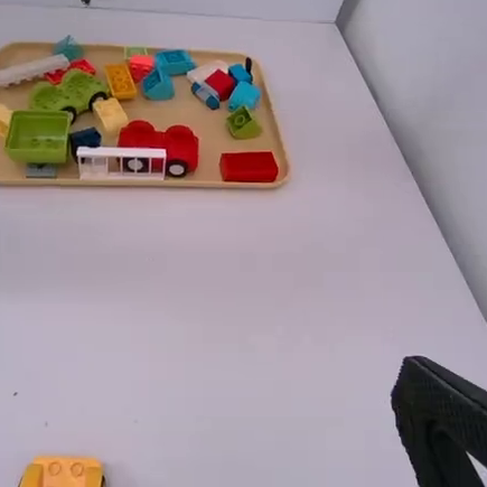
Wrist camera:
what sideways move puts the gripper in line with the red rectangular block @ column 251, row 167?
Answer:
right by 73 millimeters
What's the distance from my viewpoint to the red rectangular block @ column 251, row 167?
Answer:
about 518 millimeters
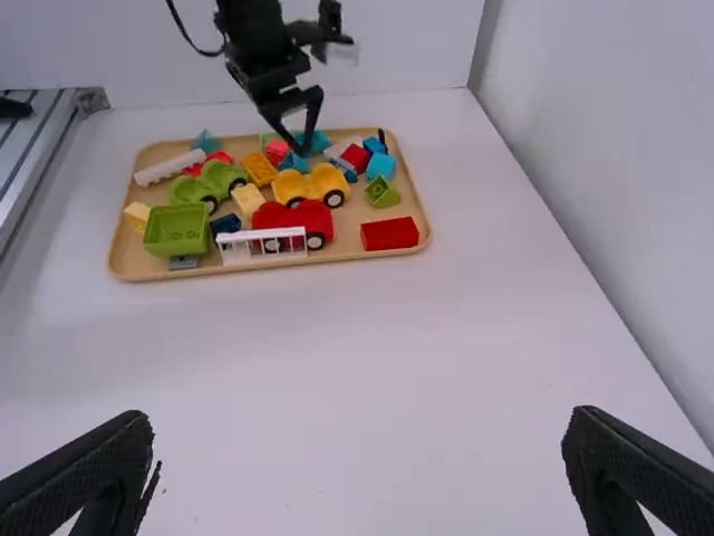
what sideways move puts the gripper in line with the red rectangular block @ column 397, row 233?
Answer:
right by 44 millimeters
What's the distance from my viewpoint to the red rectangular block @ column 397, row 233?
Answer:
about 517 millimeters
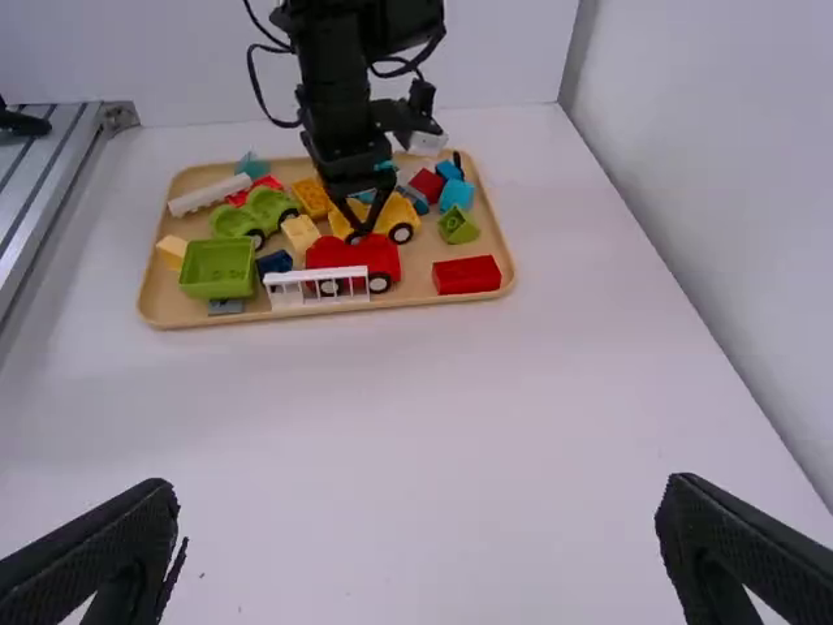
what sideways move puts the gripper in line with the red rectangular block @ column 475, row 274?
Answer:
right by 55 millimeters
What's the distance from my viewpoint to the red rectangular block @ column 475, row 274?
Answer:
about 513 millimeters
